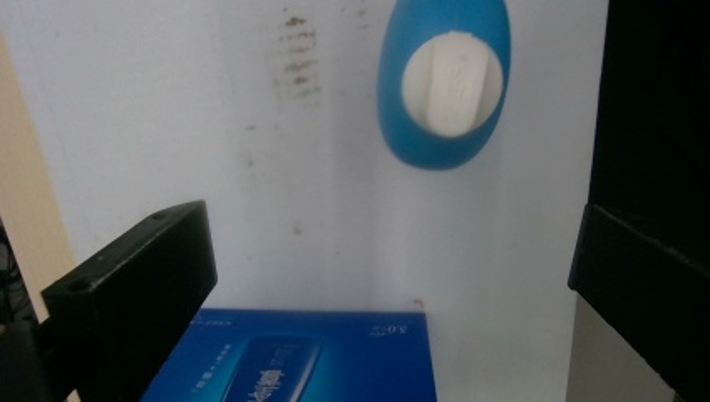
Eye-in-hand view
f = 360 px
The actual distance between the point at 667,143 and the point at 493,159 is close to 21.3 cm.
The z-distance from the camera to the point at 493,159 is 30.8 cm.
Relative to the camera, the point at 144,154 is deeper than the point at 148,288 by 26.8 cm.
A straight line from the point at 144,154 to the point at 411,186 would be 24.9 cm long.
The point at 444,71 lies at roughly 11.3 cm from the camera.
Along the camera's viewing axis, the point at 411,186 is 32.1 cm out.
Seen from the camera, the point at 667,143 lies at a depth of 36.9 cm.
